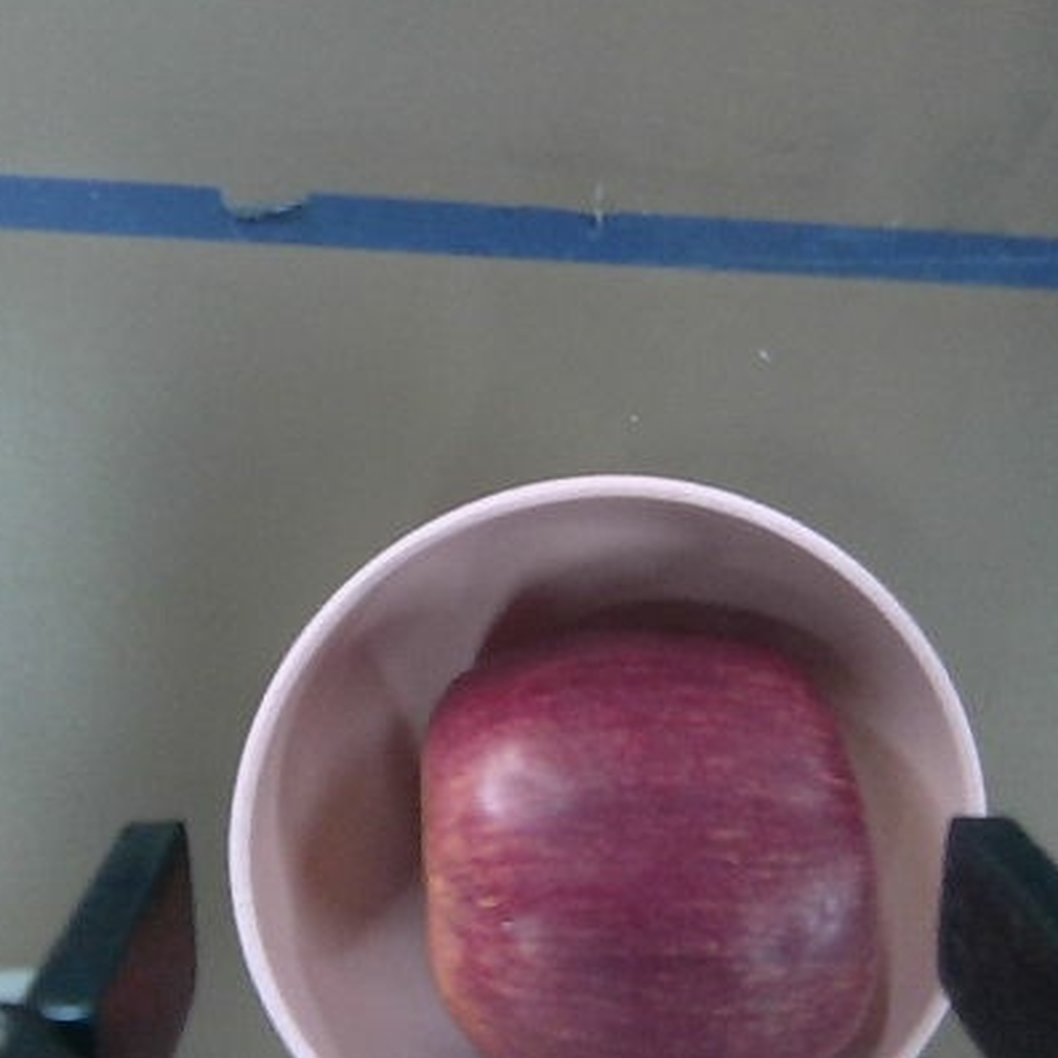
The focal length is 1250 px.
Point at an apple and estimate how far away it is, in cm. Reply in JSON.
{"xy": [648, 867], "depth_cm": 18.2}
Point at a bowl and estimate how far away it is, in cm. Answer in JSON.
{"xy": [531, 560], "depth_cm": 22.1}
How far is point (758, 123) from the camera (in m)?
0.235
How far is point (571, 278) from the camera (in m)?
0.237
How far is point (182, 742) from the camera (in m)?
0.246
